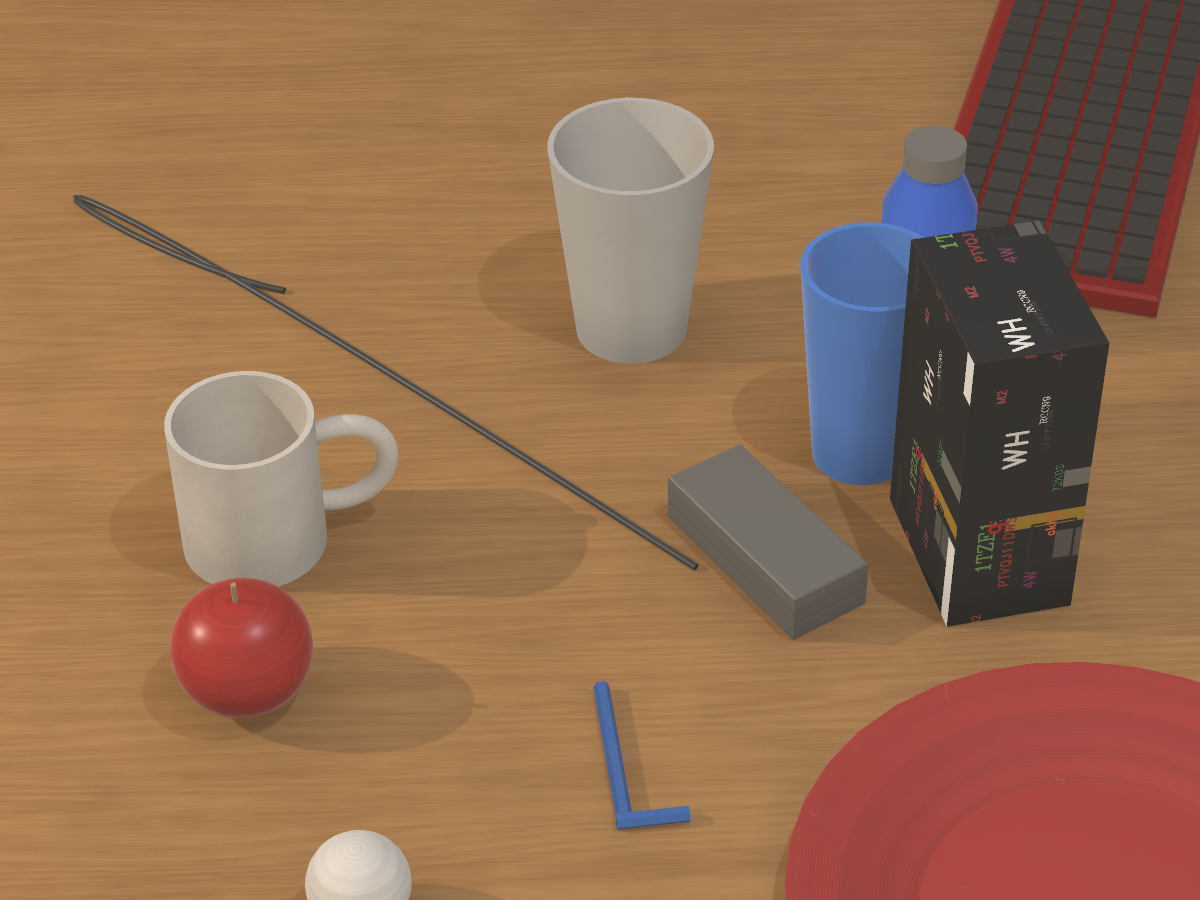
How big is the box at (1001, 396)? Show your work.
True span ≈ 17.9 cm
Opposite edges: (983, 619), (1015, 224)
Span in pixels = sqrt((1015 - 983)^2 + (619 - 224)^2) = 396 px
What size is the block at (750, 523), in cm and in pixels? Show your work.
True span ≈ 10.2 cm
Opposite edges: (693, 466), (842, 614)
Span in pixels = sqrt((842 - 693)^2 + (614 - 466)^2) = 210 px
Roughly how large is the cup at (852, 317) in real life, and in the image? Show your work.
True span ≈ 12.5 cm
Opposite edges: (831, 477), (865, 222)
Span in pixels = sqrt((865 - 831)^2 + (477 - 222)^2) = 257 px
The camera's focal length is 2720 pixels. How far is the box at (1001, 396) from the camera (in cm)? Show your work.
Depth = focal length * true span / span in pixels = 2720 * 17.9 / 396 = 122.9 cm
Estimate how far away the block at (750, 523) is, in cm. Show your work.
Depth = focal length * true span / span in pixels = 2720 * 10.2 / 210 = 132.1 cm
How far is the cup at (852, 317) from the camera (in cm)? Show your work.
Depth = focal length * true span / span in pixels = 2720 * 12.5 / 257 = 132.3 cm
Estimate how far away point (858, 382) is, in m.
1.251
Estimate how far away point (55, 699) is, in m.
1.203
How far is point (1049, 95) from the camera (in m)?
1.517
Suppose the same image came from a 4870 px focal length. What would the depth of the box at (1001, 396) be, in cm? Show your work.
Depth = focal length * true span / span in pixels = 4870 * 17.9 / 396 = 220.1 cm
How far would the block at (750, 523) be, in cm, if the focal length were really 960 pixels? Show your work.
Depth = focal length * true span / span in pixels = 960 * 10.2 / 210 = 46.6 cm
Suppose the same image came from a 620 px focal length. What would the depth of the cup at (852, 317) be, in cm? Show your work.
Depth = focal length * true span / span in pixels = 620 * 12.5 / 257 = 30.2 cm
